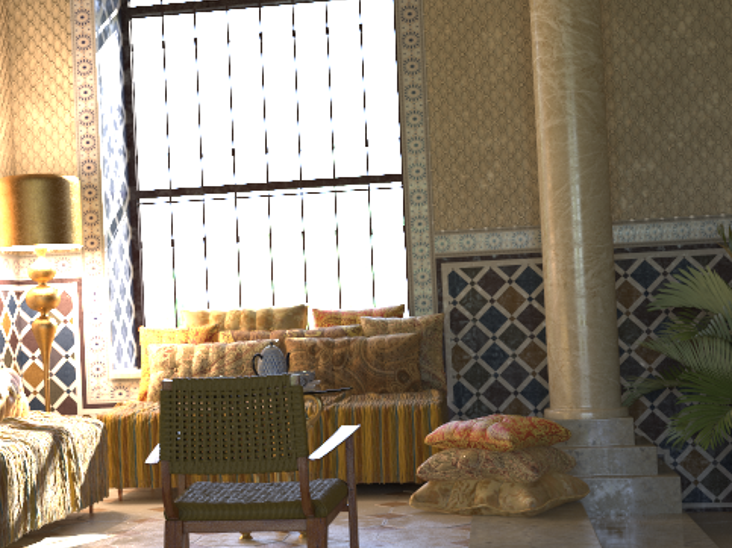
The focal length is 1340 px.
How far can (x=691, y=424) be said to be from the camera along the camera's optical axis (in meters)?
10.3

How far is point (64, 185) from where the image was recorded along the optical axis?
1144 centimetres

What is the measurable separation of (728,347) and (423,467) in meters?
2.53

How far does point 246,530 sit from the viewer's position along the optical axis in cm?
588

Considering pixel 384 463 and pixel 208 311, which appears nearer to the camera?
pixel 384 463

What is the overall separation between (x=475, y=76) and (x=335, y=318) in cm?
249

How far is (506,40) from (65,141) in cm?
416

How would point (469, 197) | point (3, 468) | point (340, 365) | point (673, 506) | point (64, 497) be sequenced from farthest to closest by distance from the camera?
point (469, 197) > point (340, 365) > point (673, 506) > point (64, 497) > point (3, 468)

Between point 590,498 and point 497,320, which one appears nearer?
point 590,498

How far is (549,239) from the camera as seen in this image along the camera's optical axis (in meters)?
11.2

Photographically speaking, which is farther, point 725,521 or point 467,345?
point 467,345

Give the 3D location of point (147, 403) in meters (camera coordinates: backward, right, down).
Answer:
(-11.44, -1.88, 1.12)

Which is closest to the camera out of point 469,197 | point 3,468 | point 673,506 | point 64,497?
point 3,468

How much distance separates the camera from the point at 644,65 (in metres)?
12.0

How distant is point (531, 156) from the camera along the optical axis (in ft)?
39.5

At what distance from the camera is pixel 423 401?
428 inches

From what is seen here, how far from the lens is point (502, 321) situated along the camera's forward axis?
1203 centimetres

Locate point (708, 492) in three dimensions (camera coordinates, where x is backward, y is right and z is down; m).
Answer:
(-11.82, 2.93, 1.89)

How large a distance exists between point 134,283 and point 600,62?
5.07 m

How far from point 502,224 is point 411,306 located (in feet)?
3.54

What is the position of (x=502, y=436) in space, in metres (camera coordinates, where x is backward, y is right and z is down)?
(-9.56, 0.95, 1.15)

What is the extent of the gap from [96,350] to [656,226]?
5.17 meters

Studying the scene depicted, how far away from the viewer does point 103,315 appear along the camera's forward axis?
12371mm
